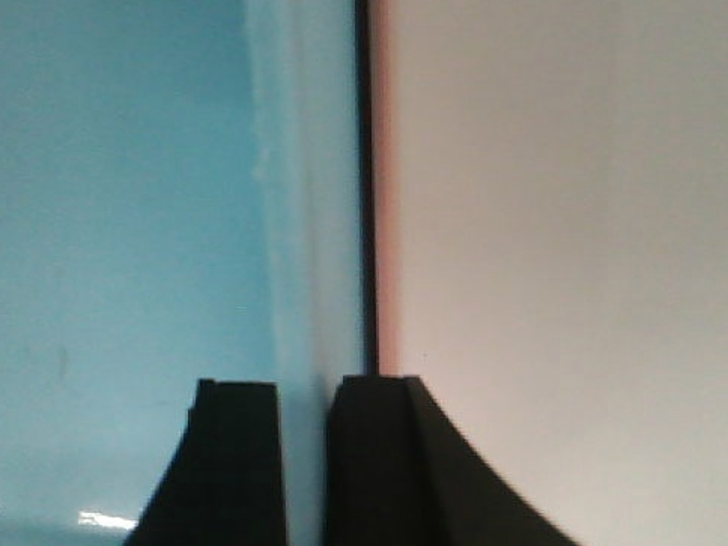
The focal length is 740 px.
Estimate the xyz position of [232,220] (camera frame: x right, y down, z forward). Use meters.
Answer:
(-0.037, -0.015, 0.207)

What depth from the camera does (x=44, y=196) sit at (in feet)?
0.67

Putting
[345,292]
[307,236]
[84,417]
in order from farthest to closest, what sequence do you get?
[84,417] > [345,292] > [307,236]

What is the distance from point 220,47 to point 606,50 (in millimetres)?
109

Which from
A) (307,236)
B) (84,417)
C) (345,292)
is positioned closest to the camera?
(307,236)

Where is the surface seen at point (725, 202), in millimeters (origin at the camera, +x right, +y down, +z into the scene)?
(102, -20, 218)

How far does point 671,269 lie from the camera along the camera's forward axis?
9.04 inches

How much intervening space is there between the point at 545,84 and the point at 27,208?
0.15m

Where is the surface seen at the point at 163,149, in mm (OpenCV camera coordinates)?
(-56, -34, 202)

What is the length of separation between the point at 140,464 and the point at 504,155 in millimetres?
143

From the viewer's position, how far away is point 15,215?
207mm

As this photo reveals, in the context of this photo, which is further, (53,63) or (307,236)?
(53,63)

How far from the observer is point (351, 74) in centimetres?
18.9

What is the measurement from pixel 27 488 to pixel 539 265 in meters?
0.17

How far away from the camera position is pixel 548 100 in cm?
21.9

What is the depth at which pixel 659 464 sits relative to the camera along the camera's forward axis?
0.25 metres

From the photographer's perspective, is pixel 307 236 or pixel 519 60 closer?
pixel 307 236

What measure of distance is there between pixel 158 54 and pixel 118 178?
0.04m

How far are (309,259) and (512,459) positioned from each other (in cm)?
12.5

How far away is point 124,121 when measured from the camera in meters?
0.20

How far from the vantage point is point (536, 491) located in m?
0.25

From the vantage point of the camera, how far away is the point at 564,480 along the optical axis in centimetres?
25.4

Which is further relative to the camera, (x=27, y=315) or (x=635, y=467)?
(x=635, y=467)
